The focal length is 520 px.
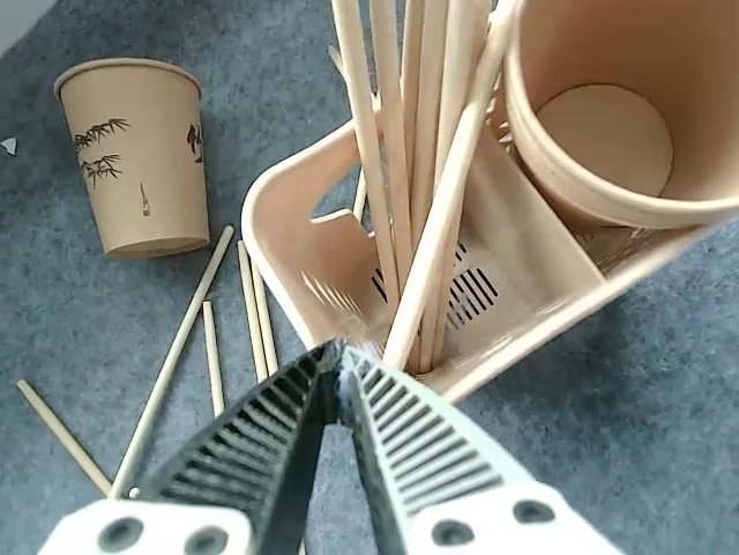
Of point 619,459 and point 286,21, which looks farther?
point 286,21

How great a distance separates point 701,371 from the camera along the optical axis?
26.4cm

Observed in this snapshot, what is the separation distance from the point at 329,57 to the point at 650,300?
22.8 cm

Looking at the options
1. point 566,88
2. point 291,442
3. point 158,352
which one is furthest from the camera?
point 158,352

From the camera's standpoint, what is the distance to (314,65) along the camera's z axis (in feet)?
1.04

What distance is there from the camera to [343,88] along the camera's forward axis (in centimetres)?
31.2

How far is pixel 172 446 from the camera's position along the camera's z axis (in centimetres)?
29.3

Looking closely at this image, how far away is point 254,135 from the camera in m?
0.32

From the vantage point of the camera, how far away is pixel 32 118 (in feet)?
1.11

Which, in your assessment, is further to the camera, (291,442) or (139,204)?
(139,204)

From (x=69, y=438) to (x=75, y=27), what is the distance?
0.26 meters

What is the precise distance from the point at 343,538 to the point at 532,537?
0.747ft

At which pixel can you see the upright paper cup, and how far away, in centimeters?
(136, 156), 26.1 centimeters

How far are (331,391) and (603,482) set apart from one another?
204 millimetres

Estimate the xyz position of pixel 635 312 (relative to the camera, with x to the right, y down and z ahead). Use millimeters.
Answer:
(138, 18, 272)

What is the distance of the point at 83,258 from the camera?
0.32 meters

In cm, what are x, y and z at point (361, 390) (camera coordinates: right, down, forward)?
(-0.2, 2.4, 11.3)

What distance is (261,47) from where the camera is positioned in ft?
1.06
